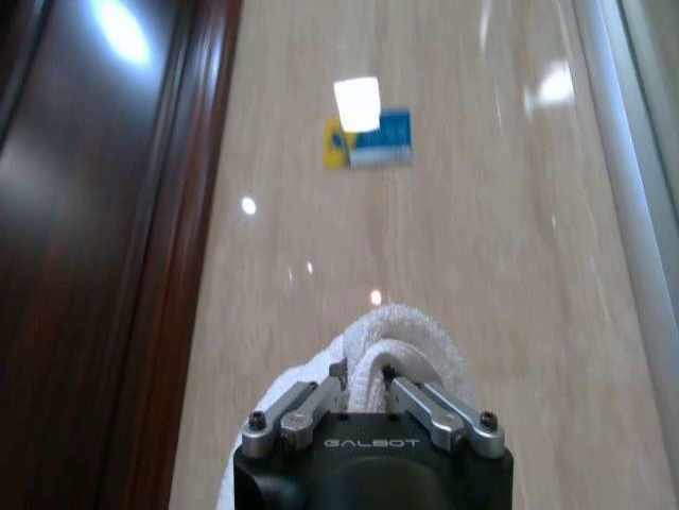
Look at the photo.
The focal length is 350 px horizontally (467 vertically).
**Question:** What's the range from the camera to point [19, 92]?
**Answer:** 78.4 cm.

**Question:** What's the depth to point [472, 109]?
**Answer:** 45.0 cm.

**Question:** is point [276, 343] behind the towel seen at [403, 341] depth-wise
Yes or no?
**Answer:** Yes.

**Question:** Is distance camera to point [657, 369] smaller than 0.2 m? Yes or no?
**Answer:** No.

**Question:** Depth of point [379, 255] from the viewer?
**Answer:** 41.0 cm.

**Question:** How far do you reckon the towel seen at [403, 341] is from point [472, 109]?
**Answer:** 33.4 cm.

